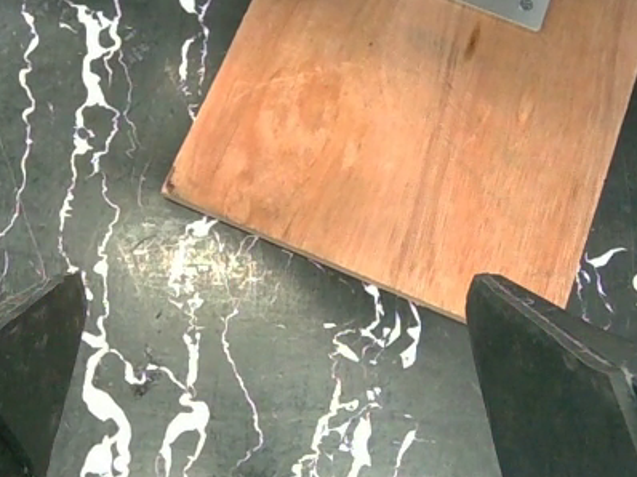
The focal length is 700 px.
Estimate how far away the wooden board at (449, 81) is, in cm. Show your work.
Physical size ≈ 21.9 cm
Opposite edges: (246, 18), (617, 134)
Size in pixels = √((617 - 246)² + (134 - 18)²) = 389 px
Distance = focal length · physical size / size in pixels = 700 · 21.9 / 389 = 39.4 cm
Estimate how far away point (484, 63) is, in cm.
39.3
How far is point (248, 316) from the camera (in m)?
0.367
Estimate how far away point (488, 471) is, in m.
0.355
